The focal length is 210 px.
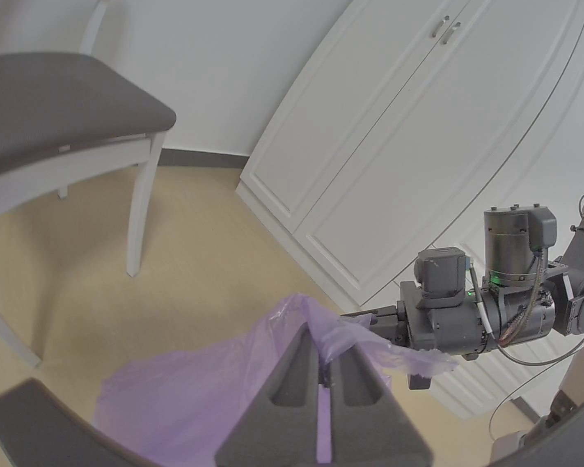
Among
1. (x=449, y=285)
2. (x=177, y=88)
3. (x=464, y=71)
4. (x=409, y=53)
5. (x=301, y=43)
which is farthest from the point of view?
(x=301, y=43)

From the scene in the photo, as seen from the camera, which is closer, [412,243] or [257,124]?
[412,243]

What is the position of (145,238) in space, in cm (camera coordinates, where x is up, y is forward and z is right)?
(-2.3, 60.1, -45.5)

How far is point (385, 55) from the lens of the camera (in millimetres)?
534

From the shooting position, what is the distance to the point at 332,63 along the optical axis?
2.119 ft

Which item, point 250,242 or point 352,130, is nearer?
point 352,130

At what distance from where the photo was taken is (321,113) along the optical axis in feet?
2.349

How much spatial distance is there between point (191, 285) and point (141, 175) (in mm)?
355

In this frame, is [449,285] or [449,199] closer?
[449,285]

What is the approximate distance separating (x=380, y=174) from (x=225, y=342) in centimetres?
67.2

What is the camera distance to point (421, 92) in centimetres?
50.8

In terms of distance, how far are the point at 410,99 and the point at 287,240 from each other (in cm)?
71.6

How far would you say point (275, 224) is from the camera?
946mm

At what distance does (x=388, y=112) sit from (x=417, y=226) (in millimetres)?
388

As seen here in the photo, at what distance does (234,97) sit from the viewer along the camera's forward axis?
0.855 metres

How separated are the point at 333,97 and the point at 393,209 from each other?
0.462 m

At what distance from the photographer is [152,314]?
1.541ft

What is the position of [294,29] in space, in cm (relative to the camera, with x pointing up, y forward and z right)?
(91.2, 71.3, -1.6)

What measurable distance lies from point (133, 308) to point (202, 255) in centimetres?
28.0

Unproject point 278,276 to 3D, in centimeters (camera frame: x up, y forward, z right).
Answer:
(-16.4, 81.1, -5.1)

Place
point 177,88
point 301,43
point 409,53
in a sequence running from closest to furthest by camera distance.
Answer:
point 409,53 → point 177,88 → point 301,43

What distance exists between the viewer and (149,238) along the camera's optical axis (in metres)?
0.610

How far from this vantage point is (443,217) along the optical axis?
55.7 cm
